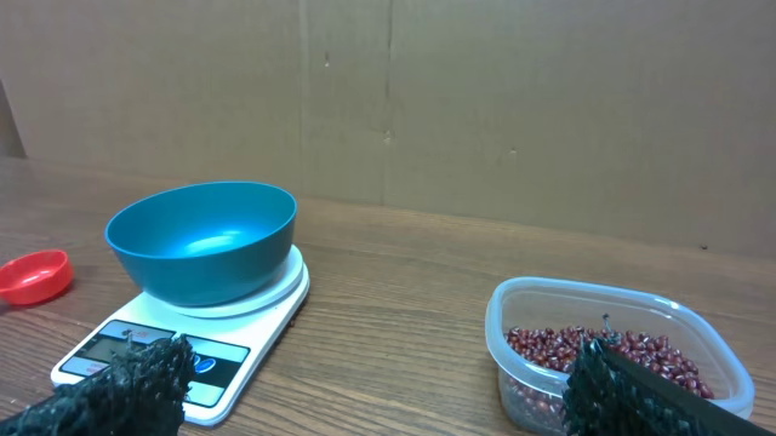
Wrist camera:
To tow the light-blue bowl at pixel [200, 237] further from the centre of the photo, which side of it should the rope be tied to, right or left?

left

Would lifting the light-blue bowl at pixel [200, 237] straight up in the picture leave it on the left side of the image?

yes

